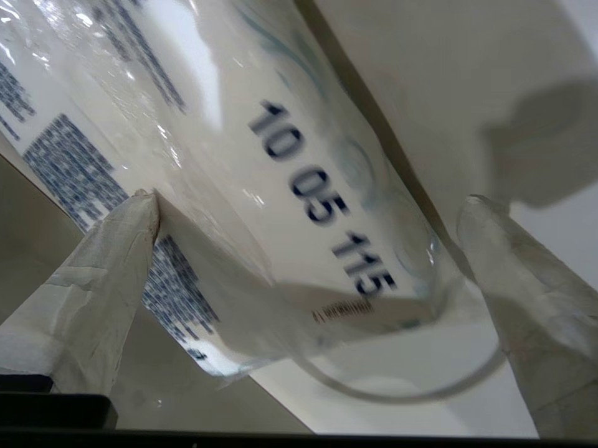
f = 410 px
* **lens-to-pixel (548, 182) distance (meters):** 0.15
* **closer to camera (pixel (438, 127) vs pixel (44, 135)):** pixel (44, 135)
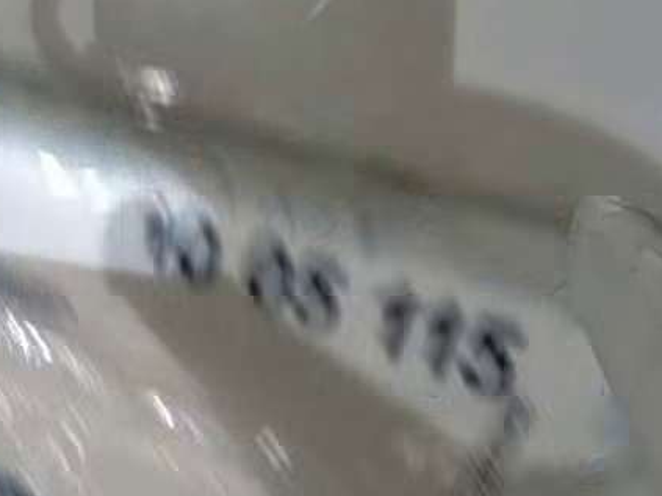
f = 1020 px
* **lens-to-pixel (362, 3) distance (meters):** 0.20
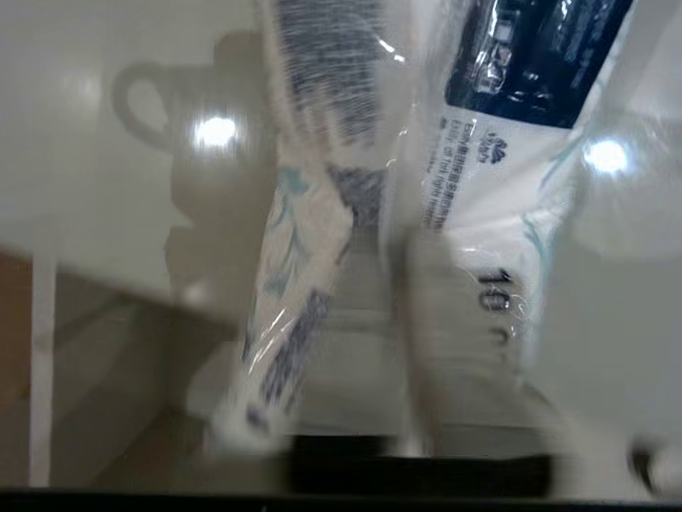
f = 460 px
* **lens-to-pixel (161, 85) distance (meters):** 0.19
